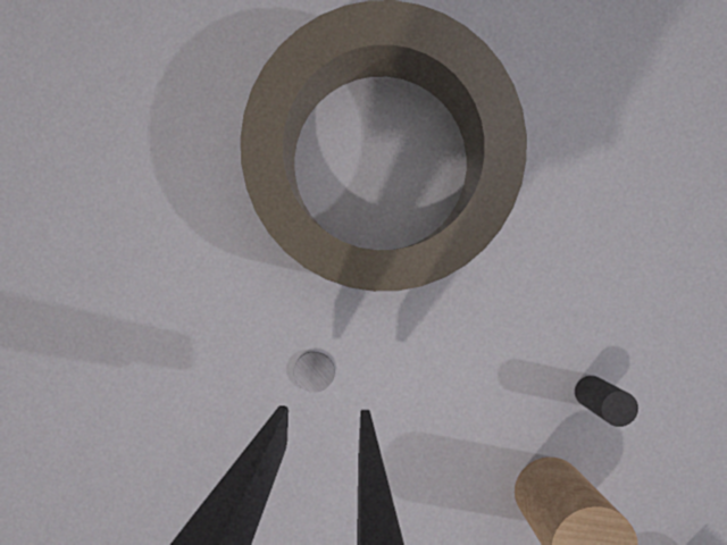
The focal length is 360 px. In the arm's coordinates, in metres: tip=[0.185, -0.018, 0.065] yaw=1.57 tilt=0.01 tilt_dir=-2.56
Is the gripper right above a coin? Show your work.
Coin: at (314, 371)
Spot straight below the gripper: (333, 385)
Offset right in the image ≈ -0.008 m
Offset up in the image ≈ 0.006 m
Image right, in the arm's axes = (cos(yaw), sin(yaw)) = (cos(1.57), sin(1.57)) = (0.001, 1.000)
Image up, in the arm's axes = (-sin(yaw), cos(yaw)) = (-1.000, 0.001)
Move = offset right × image right + offset up × image up = -0.008 × (0.001, 1.000) + 0.006 × (-1.000, 0.001) = (-0.006, -0.008) m
Goal = tip + move = (0.185, -0.018) + (-0.006, -0.008) = (0.179, -0.026) m
Length of the move = √((-0.006)² + (-0.008)²) = 0.010 m
Lined up (within 0.02 m)? 0.010 < 0.02, so yes
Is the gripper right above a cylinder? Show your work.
Cylinder: at (568, 506)
Spot straight below the gripper: (333, 385)
Offset right in the image ≈ 0.094 m
Offset up in the image ≈ -0.032 m
Image right, in the arm's axes = (cos(yaw), sin(yaw)) = (cos(1.57), sin(1.57)) = (0.001, 1.000)
Image up, in the arm's axes = (-sin(yaw), cos(yaw)) = (-1.000, 0.001)
Move = offset right × image right + offset up × image up = 0.094 × (0.001, 1.000) + (-0.032) × (-1.000, 0.001) = (0.032, 0.094) m
Goal = tip + move = (0.185, -0.018) + (0.032, 0.094) = (0.217, 0.076) m
Length of the move = √(0.032² + 0.094²) = 0.099 m
Lined up (within 0.02 m)? 0.099 ≥ 0.02, so no
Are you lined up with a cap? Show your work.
Cap: at (607, 401)
Spot straight below the gripper: (333, 385)
Offset right in the image ≈ 0.113 m
Offset up in the image ≈ 0.005 m, ignoring height (the point only appears below the landing spot because of the viewpoint)
Image right, in the arm's axes = (cos(yaw), sin(yaw)) = (cos(1.57), sin(1.57)) = (0.001, 1.000)
Image up, in the arm's axes = (-sin(yaw), cos(yaw)) = (-1.000, 0.001)
Move = offset right × image right + offset up × image up = 0.113 × (0.001, 1.000) + 0.005 × (-1.000, 0.001) = (-0.005, 0.113) m
Goal = tip + move = (0.185, -0.018) + (-0.005, 0.113) = (0.180, 0.095) m
Length of the move = √((-0.005)² + 0.113²) = 0.113 m
Lined up (within 0.02 m)? 0.113 ≥ 0.02, so no
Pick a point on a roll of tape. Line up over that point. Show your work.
Roll of tape: at (410, 58)
Spot straight below the gripper: (333, 385)
Offset right in the image ≈ 0.027 m
Offset up in the image ≈ 0.137 m
Image right, in the arm's axes = (cos(yaw), sin(yaw)) = (cos(1.57), sin(1.57)) = (0.001, 1.000)
Image up, in the arm's axes = (-sin(yaw), cos(yaw)) = (-1.000, 0.001)
Move = offset right × image right + offset up × image up = 0.027 × (0.001, 1.000) + 0.137 × (-1.000, 0.001) = (-0.137, 0.027) m
Goal = tip + move = (0.185, -0.018) + (-0.137, 0.027) = (0.048, 0.009) m
Length of the move = √((-0.137)² + 0.027²) = 0.140 m
Already lined up (within 0.02 m)? 0.140 ≥ 0.02, so no
